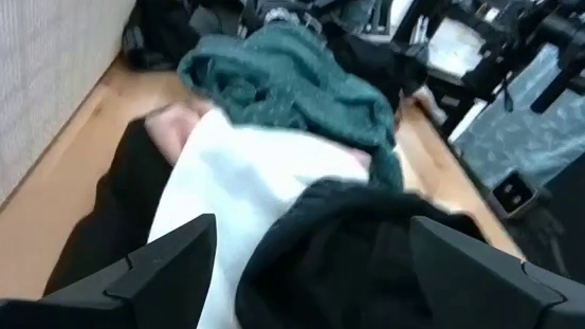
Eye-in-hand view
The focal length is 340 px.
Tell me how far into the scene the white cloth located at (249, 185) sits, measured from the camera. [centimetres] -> 19.6 centimetres
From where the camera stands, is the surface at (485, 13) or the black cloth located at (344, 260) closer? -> the black cloth located at (344, 260)
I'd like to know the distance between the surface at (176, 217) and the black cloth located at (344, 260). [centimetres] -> 8.9 centimetres
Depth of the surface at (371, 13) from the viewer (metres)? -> 0.751 metres
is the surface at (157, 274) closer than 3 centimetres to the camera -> nope
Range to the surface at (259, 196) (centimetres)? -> 19.5 centimetres
